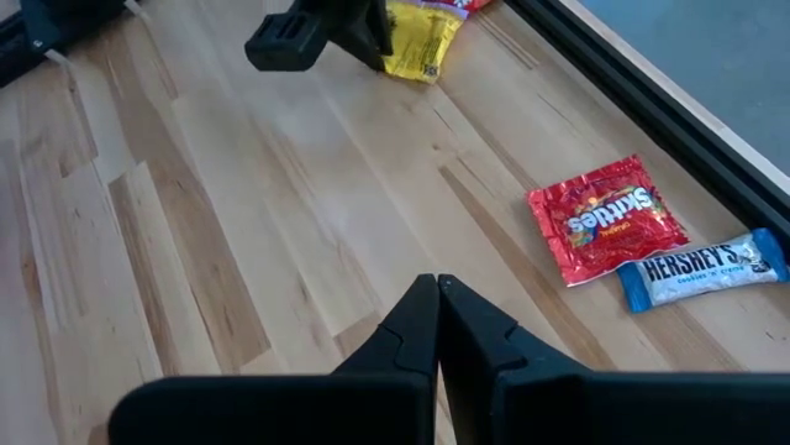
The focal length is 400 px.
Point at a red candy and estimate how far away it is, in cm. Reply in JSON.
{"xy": [607, 223], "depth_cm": 26.8}
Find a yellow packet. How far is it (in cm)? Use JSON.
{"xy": [424, 22], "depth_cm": 34.9}
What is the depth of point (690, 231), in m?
0.264
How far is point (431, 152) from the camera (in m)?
0.325
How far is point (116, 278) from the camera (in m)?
0.347
